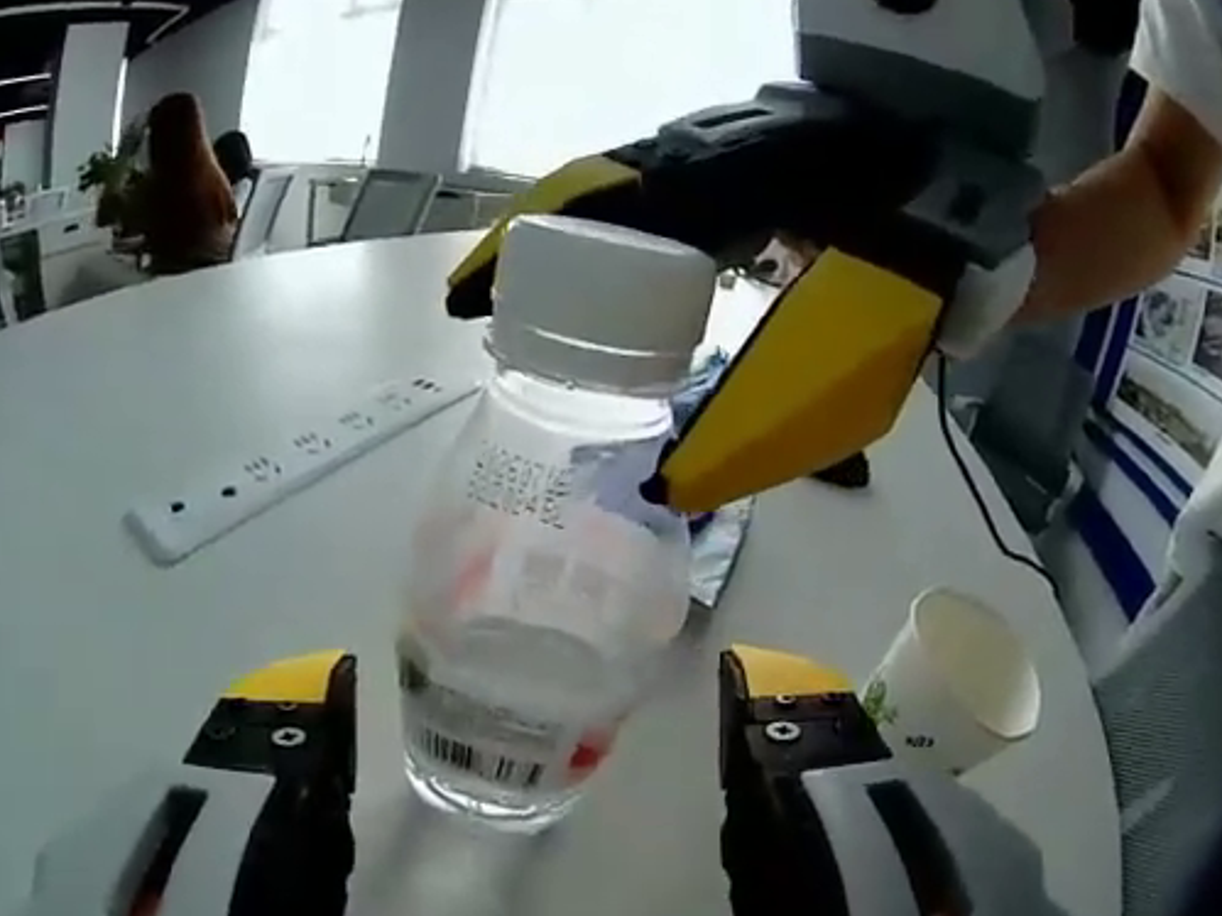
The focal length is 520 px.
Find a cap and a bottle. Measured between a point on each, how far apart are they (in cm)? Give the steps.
Cap: pixel (603, 300), depth ≈ 6.5 cm
Bottle: pixel (537, 557), depth ≈ 7.4 cm
Gap across the image ≈ 3.6 cm
Depth gap = 7.4 - 6.5 = 0.9 cm
Total distance = sqrt(gap across the image^2 + depth gap^2) = sqrt(3.6^2 + 0.9^2) = 3.7 cm
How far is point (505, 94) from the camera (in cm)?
236.8
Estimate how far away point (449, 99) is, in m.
2.436
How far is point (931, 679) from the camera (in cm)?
11.7
